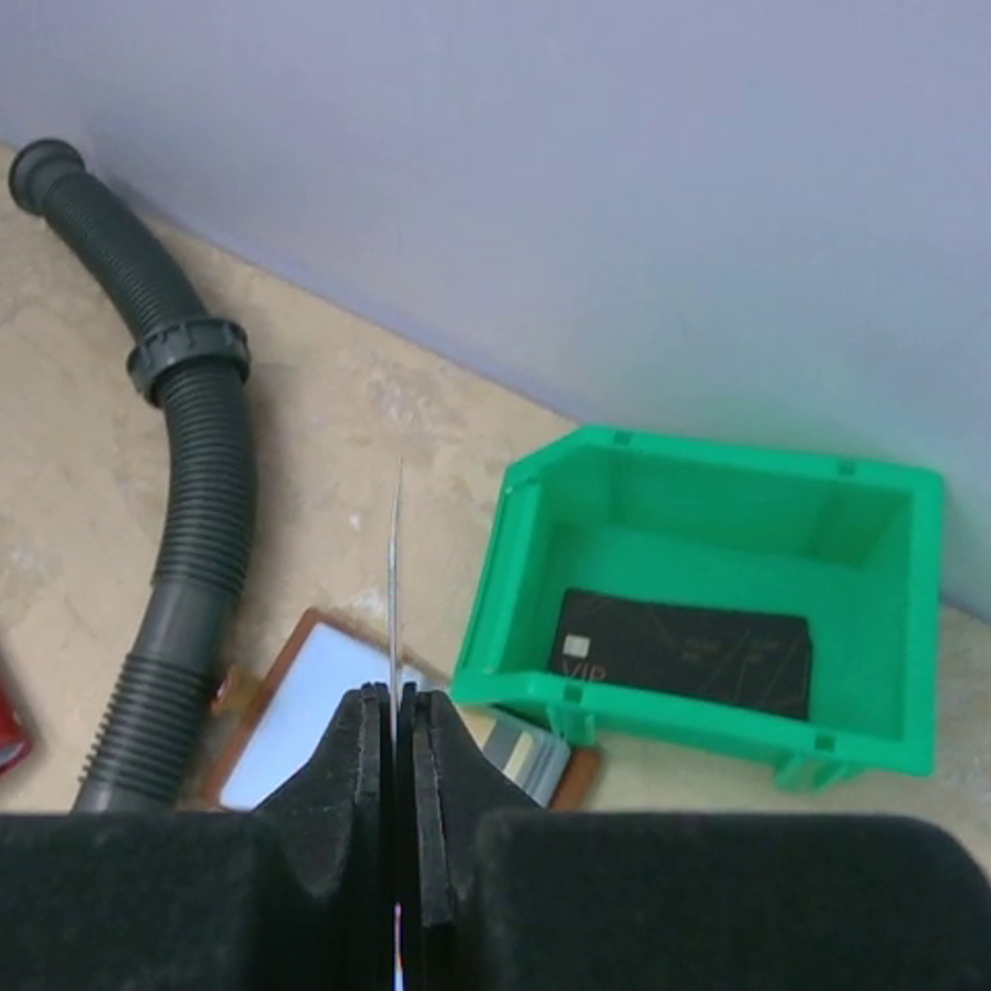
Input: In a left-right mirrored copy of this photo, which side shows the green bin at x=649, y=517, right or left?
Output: left
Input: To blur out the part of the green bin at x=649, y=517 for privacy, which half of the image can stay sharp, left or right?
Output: left
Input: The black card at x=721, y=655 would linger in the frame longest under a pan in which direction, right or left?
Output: right
